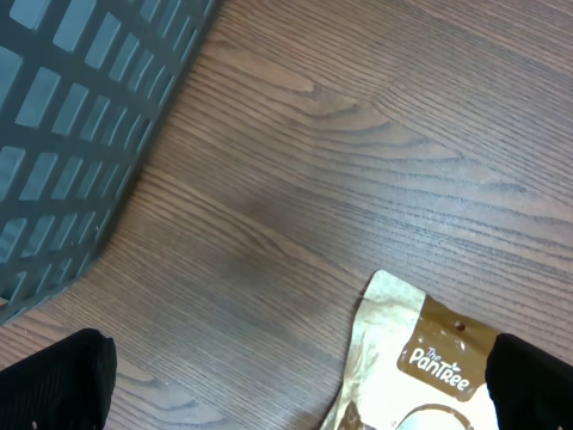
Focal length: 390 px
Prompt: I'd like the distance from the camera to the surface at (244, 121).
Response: Around 0.322 m.

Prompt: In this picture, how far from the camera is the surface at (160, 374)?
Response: About 0.334 m from the camera.

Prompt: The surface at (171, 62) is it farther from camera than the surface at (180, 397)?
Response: no

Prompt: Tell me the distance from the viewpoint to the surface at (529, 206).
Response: Around 0.299 m.

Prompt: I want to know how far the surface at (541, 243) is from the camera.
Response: The surface at (541, 243) sits about 0.299 m away.

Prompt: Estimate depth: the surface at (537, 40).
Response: Roughly 0.296 m from the viewpoint.

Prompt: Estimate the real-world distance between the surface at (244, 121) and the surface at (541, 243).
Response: It's about 0.257 m.

